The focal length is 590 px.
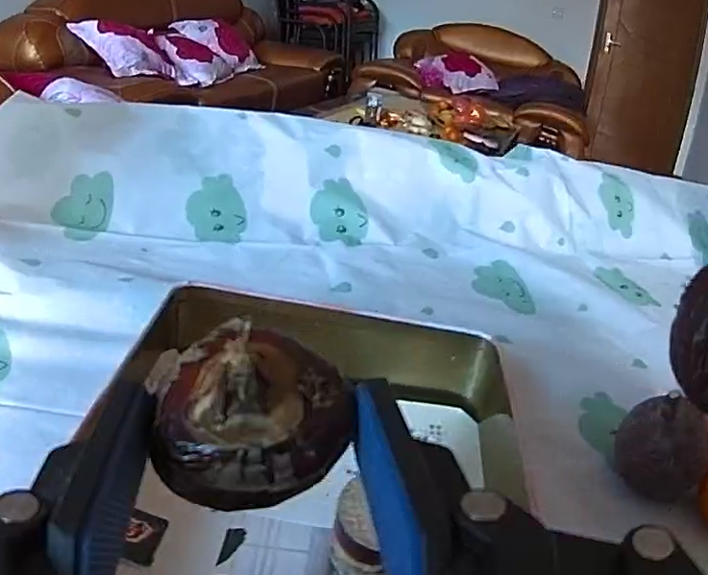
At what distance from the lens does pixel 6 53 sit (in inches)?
80.77

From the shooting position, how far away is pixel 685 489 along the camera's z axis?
0.233 metres

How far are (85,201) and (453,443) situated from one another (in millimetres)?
293

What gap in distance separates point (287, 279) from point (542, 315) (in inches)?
6.84

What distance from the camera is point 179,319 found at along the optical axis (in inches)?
10.34

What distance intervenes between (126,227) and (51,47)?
2239 mm

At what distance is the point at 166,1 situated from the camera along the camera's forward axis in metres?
2.827

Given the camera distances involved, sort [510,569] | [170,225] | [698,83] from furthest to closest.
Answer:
1. [698,83]
2. [170,225]
3. [510,569]

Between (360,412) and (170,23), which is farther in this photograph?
(170,23)

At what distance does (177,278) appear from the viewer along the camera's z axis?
34.2cm

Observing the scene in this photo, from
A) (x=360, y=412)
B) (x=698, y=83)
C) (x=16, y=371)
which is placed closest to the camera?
(x=360, y=412)

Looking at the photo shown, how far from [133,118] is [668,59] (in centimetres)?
447.8

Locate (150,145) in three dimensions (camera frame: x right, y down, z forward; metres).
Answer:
(-0.151, -0.106, 0.411)

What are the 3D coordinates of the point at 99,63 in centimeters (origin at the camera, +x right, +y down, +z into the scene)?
(-105.9, -95.1, 219.1)

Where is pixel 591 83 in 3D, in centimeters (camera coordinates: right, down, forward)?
(184.1, -147.8, 399.1)

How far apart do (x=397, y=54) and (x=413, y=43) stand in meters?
0.143

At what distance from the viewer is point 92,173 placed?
1.259 feet

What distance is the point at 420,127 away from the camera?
214.6 cm

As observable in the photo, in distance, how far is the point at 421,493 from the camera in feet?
0.279

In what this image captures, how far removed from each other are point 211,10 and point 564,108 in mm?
2251

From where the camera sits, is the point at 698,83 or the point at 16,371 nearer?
the point at 16,371

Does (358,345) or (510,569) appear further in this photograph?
(358,345)

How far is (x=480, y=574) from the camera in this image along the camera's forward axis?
2.84 inches
